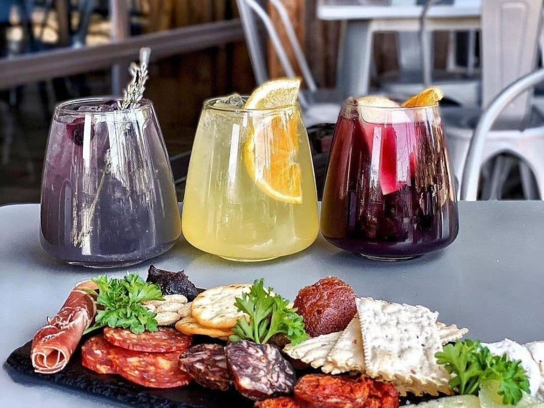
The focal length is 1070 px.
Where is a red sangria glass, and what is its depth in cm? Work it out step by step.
Position in the image: (389, 183)
Edges: (384, 107), (395, 260)
Size in the image = sqrt((395 - 384)**2 + (260 - 107)**2) = 153 px
Actual size ~ 10.0 cm
Distance from the camera = focal length * actual size / size in the image = 1070 * 10.0 / 153 = 69.9 cm
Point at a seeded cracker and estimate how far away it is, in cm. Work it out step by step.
Position in the image: (402, 345)
Edges: (364, 297), (448, 393)
Size in the image = sqrt((448 - 364)**2 + (393 - 297)**2) = 128 px
Actual size ~ 6.7 cm
Distance from the camera = focal length * actual size / size in the image = 1070 * 6.7 / 128 = 56.0 cm
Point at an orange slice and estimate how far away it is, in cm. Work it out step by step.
Position in the image: (274, 142)
Edges: (272, 80), (277, 199)
Size in the image = sqrt((277 - 272)**2 + (199 - 80)**2) = 119 px
Actual size ~ 7.7 cm
Distance from the camera = focal length * actual size / size in the image = 1070 * 7.7 / 119 = 69.2 cm
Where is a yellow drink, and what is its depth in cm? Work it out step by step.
Position in the image: (250, 184)
Edges: (248, 110), (252, 259)
Size in the image = sqrt((252 - 248)**2 + (259 - 110)**2) = 149 px
Actual size ~ 9.8 cm
Distance from the camera = focal length * actual size / size in the image = 1070 * 9.8 / 149 = 70.4 cm
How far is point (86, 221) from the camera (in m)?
0.685
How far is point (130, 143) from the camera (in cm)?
68.7
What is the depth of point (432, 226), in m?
0.703
